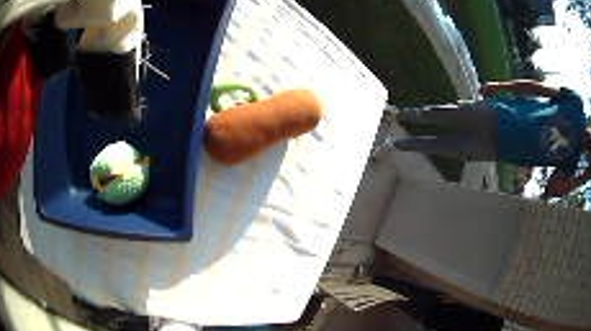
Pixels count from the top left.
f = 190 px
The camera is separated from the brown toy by 0.250 metres.
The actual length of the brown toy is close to 0.178 metres.
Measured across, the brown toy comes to 0.067 metres.
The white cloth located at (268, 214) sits 0.363 metres from the camera.
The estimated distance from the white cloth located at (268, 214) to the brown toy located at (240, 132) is 0.189 metres.
